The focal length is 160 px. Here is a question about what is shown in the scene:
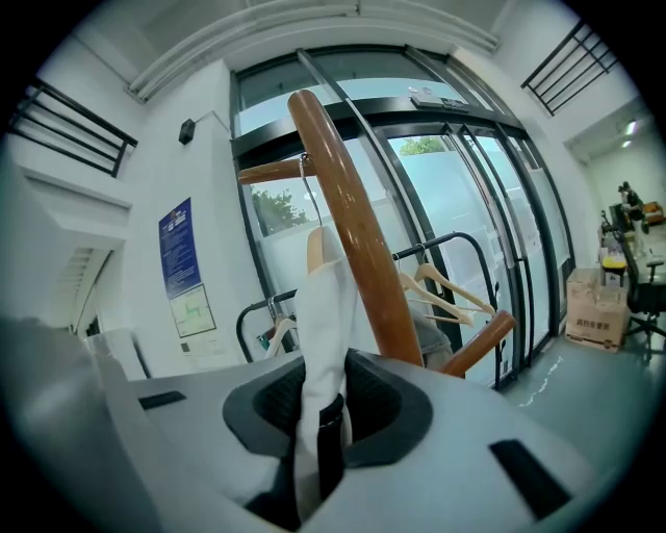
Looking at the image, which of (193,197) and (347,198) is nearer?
(347,198)

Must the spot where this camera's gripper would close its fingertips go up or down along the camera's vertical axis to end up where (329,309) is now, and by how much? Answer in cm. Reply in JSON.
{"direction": "up", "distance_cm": 2.9}

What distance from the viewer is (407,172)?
2.956 ft

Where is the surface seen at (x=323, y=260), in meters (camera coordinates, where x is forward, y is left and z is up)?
(0.110, 0.007, 0.007)

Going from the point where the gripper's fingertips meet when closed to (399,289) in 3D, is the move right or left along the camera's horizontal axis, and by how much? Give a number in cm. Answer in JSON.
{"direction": "right", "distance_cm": 5.1}

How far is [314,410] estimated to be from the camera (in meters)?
0.074

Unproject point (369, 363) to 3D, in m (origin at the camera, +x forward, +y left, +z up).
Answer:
(0.080, -0.021, -0.052)

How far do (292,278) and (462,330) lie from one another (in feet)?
3.879

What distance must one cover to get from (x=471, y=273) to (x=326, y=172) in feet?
4.000

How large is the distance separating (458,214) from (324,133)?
3.957 ft

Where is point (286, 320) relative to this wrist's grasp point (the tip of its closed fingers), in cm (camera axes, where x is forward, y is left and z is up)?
(44.3, 16.3, -12.7)

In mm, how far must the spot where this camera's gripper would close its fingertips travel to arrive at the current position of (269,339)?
428

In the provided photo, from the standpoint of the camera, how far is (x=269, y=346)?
0.439m

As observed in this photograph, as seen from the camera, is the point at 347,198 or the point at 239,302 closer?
the point at 347,198

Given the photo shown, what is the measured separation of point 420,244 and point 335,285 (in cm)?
51.8

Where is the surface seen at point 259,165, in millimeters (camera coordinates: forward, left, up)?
(939, 524, 756)

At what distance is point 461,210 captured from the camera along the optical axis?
0.888m

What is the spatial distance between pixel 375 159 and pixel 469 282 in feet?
3.388

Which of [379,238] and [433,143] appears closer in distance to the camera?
[379,238]

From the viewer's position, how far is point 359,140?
0.949 m

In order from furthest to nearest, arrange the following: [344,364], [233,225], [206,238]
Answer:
[233,225]
[206,238]
[344,364]

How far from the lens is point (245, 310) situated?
553 mm

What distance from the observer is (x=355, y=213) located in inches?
3.97

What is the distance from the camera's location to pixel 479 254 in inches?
19.37

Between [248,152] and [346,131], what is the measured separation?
70.5cm

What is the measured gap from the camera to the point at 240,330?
567mm

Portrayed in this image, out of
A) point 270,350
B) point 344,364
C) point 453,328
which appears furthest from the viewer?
point 453,328
